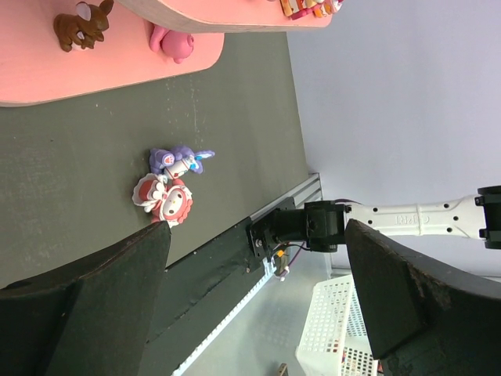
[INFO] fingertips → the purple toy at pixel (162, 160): 21.4 centimeters
